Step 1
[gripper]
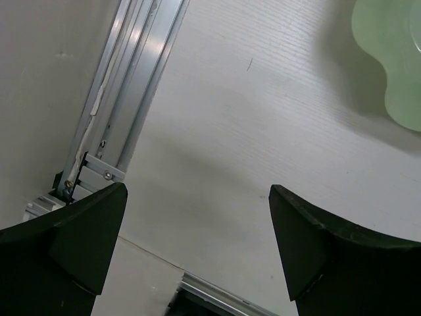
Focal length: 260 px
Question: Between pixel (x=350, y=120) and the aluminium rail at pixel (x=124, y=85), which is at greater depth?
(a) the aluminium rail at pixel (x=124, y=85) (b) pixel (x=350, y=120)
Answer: (a) the aluminium rail at pixel (x=124, y=85)

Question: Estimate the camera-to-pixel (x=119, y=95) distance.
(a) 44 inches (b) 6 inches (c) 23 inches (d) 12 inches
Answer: (d) 12 inches

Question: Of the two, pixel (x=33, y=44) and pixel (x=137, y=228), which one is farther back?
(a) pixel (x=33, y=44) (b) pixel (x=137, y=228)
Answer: (b) pixel (x=137, y=228)

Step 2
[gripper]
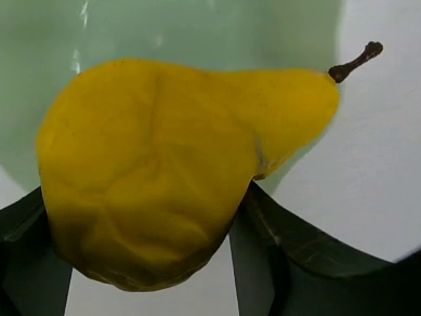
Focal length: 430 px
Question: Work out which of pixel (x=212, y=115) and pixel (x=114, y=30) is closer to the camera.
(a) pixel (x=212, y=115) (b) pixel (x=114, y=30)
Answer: (a) pixel (x=212, y=115)

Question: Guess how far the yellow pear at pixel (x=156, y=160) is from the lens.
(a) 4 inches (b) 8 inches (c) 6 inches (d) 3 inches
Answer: (a) 4 inches

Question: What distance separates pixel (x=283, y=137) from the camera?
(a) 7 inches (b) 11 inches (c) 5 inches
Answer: (c) 5 inches

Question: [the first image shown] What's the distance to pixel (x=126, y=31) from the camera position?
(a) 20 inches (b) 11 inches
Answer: (b) 11 inches

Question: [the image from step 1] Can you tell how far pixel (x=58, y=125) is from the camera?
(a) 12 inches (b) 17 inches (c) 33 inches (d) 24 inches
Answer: (a) 12 inches

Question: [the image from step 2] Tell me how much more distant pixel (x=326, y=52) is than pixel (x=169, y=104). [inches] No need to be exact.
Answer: 5 inches

